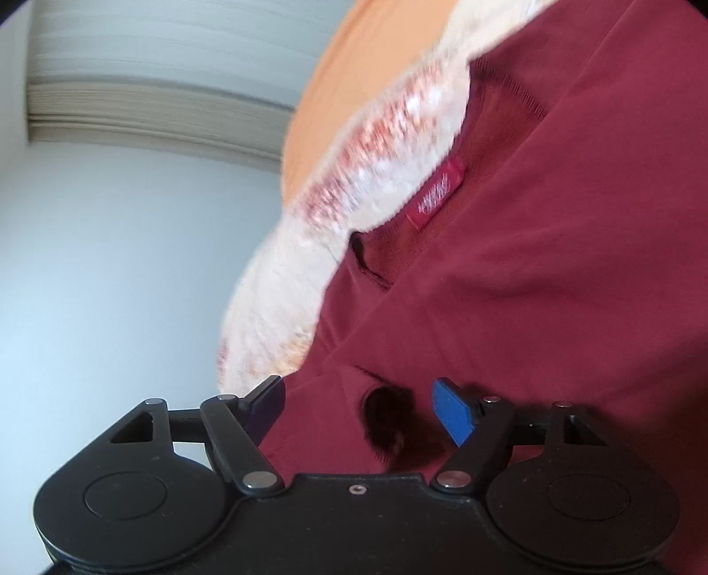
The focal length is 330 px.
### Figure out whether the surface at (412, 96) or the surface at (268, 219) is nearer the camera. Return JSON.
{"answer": "surface at (412, 96)"}

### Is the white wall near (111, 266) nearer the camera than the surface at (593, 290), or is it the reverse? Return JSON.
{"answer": "surface at (593, 290)"}

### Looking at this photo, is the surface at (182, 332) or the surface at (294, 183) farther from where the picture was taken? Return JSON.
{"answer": "surface at (182, 332)"}

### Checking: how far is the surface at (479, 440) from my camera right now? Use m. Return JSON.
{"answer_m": 0.072}

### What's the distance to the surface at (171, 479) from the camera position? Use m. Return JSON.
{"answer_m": 0.050}

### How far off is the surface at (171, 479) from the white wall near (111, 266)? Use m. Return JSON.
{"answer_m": 1.819}

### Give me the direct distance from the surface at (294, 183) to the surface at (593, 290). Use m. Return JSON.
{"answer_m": 0.854}

